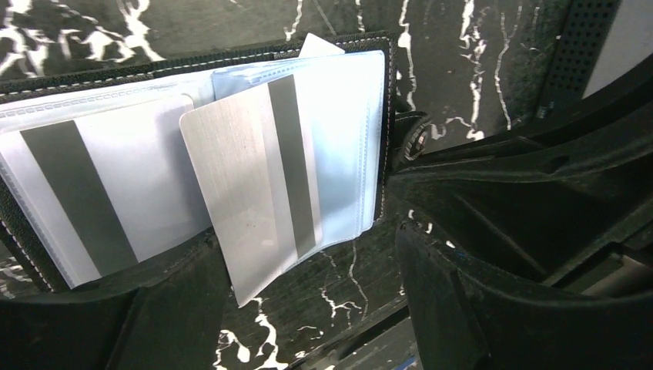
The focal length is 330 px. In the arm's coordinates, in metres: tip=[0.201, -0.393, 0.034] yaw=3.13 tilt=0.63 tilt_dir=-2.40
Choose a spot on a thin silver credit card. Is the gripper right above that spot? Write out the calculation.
Thin silver credit card: at (246, 200)
Going straight down, the gripper lands at: (308, 220)
Error right in the picture ≈ -0.029 m
Error up in the picture ≈ 0.023 m
Picture right, in the arm's axes = (cos(yaw), sin(yaw)) = (cos(3.13), sin(3.13)) = (-1.000, 0.012)
Picture up, in the arm's axes = (-sin(yaw), cos(yaw)) = (-0.012, -1.000)
Move = error right × picture right + error up × picture up = -0.029 × (-1.000, 0.012) + 0.023 × (-0.012, -1.000) = (0.029, -0.023) m
Goal = tip + move = (0.201, -0.393) + (0.029, -0.023) = (0.230, -0.416) m
Distance to move = √(0.029² + (-0.023)²) = 0.037 m
Lined up (within 0.02 m)? 0.037 ≥ 0.02, so no
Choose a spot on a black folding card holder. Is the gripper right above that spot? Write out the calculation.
Black folding card holder: at (231, 55)
Going straight down, the gripper lands at: (308, 220)
Error right in the picture ≈ -0.025 m
Error up in the picture ≈ 0.072 m
Picture right, in the arm's axes = (cos(yaw), sin(yaw)) = (cos(3.13), sin(3.13)) = (-1.000, 0.012)
Picture up, in the arm's axes = (-sin(yaw), cos(yaw)) = (-0.012, -1.000)
Move = error right × picture right + error up × picture up = -0.025 × (-1.000, 0.012) + 0.072 × (-0.012, -1.000) = (0.024, -0.072) m
Goal = tip + move = (0.201, -0.393) + (0.024, -0.072) = (0.225, -0.465) m
Distance to move = √(0.024² + (-0.072)²) = 0.076 m
Lined up (within 0.02 m)? 0.076 ≥ 0.02, so no
